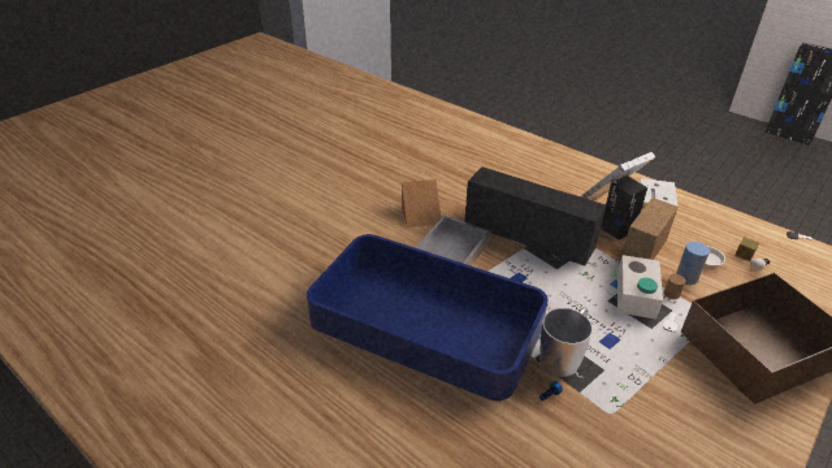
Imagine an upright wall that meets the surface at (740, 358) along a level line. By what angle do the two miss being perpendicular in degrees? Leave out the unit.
90
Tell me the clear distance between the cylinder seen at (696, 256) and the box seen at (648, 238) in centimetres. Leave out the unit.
5
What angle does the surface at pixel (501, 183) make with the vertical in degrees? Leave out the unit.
89
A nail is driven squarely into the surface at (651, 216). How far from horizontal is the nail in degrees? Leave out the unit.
90
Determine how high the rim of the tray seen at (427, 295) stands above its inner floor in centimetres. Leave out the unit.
6
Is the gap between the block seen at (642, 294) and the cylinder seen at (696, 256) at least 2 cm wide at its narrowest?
yes
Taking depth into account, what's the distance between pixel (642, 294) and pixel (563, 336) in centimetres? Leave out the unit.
16
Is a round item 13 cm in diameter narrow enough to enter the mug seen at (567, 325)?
no
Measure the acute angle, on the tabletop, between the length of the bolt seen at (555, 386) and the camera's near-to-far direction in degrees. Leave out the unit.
53
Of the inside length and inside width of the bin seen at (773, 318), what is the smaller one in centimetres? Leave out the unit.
15
